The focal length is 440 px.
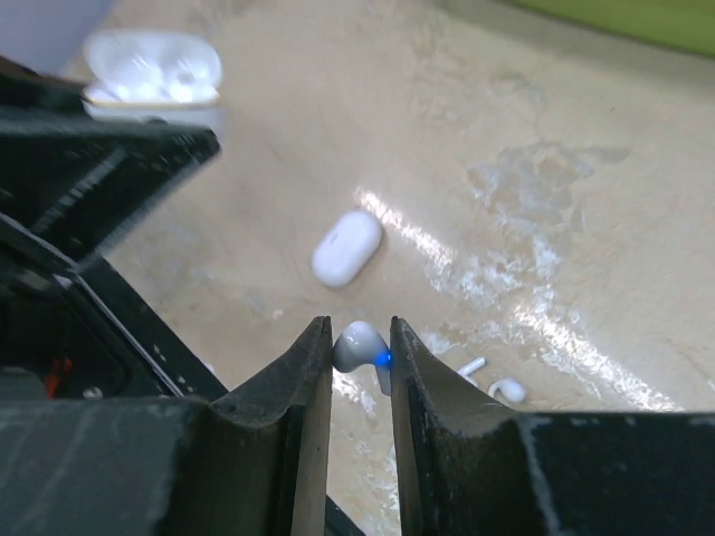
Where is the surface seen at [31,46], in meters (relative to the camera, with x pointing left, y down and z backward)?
(0.395, -0.270, -0.513)

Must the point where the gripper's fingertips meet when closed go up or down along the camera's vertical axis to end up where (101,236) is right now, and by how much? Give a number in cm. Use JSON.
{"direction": "up", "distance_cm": 3.4}

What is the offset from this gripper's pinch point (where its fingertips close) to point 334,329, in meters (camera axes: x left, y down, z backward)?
(0.024, 0.026, -0.203)

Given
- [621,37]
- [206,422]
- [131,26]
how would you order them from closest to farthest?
[206,422] → [621,37] → [131,26]

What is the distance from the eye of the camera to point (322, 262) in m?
0.34

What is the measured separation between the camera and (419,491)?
0.258ft

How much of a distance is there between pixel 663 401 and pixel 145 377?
1.321 ft

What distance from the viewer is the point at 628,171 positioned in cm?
31.4

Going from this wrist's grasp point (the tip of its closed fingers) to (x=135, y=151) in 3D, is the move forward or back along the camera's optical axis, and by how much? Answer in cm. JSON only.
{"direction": "forward", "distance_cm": 2.8}

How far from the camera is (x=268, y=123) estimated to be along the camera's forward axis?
0.41m

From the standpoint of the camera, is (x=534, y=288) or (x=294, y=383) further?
(x=534, y=288)

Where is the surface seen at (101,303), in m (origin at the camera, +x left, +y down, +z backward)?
(0.259, 0.028, -0.426)

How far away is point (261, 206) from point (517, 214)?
219 millimetres

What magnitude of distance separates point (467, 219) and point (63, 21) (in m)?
0.55

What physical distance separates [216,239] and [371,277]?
0.15 meters

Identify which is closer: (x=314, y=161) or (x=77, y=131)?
(x=77, y=131)

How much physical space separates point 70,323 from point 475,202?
0.39 m

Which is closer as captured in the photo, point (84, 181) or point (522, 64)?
point (84, 181)

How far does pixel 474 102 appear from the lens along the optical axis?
0.36 m

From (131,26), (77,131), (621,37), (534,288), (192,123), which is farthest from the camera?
(131,26)

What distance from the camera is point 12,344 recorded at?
14.21 inches

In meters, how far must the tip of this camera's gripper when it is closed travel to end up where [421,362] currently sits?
0.05

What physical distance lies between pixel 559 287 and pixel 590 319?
30 mm

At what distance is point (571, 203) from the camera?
12.63 inches

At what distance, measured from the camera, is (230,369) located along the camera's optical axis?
0.37 metres

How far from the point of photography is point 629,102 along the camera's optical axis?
32.4cm

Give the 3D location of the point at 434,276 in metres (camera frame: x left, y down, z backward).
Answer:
(-0.052, 0.001, -0.339)
